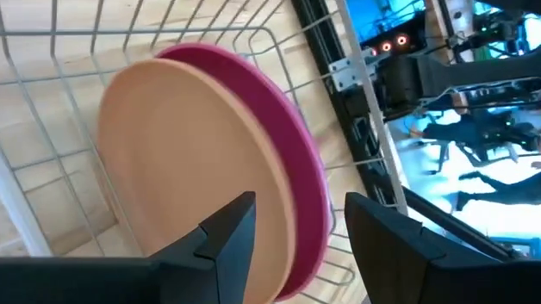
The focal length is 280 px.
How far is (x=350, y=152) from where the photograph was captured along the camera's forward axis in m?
0.53

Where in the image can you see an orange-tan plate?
(184, 161)

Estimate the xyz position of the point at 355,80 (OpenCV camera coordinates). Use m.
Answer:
(0.158, -0.133, 0.519)

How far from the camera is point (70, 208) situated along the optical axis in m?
0.23

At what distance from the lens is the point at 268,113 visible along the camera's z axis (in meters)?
0.15

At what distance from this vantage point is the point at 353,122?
1.669 ft

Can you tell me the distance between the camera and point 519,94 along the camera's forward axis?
1677 mm

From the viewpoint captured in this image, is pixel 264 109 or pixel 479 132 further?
pixel 479 132

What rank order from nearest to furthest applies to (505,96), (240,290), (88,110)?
1. (240,290)
2. (88,110)
3. (505,96)

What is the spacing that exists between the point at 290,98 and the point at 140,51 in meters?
0.22

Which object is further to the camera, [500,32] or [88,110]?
[500,32]

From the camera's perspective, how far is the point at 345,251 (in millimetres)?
459

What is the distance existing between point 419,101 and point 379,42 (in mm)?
1952

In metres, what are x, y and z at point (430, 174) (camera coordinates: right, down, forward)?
(1.638, 0.230, 2.822)

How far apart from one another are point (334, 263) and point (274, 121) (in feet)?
1.16

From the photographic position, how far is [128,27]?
284mm

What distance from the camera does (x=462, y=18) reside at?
1.77 metres

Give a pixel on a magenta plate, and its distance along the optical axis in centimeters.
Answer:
(288, 144), 15.1 centimeters

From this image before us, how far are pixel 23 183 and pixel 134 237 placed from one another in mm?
95
